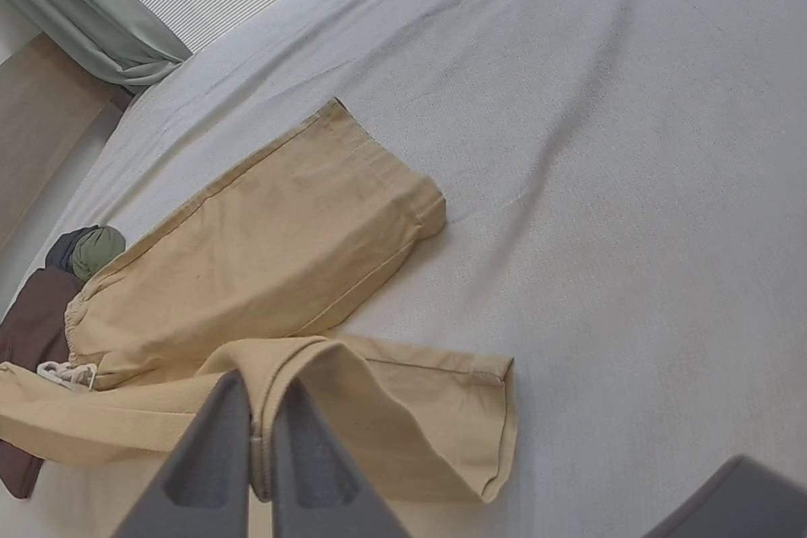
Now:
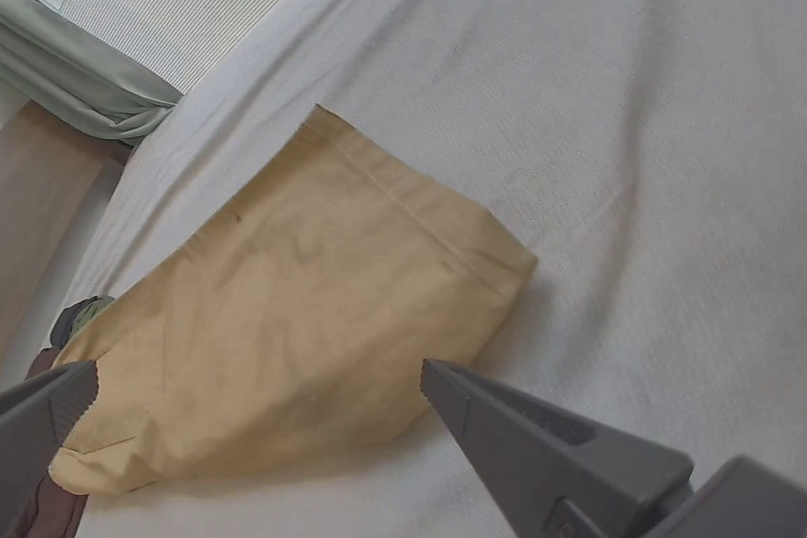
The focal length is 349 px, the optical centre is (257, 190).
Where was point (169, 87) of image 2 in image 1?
[180, 43]
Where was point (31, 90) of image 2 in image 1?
[45, 23]
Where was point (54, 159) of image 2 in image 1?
[58, 93]
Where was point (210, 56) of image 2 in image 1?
[224, 20]
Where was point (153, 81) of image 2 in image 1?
[166, 35]
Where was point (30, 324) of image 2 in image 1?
[16, 247]
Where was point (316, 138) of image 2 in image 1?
[323, 122]
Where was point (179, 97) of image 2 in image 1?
[188, 55]
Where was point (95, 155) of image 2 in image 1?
[97, 97]
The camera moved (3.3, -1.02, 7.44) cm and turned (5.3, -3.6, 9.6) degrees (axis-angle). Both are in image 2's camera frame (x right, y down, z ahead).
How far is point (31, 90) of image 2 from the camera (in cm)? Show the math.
Match in image 1: (45, 23)
Lens distortion: too large to triangulate
Estimated depth ≈ 113.6 cm
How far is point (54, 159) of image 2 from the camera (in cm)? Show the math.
Match in image 1: (58, 93)
Lens distortion: too large to triangulate
Estimated depth ≈ 114.8 cm
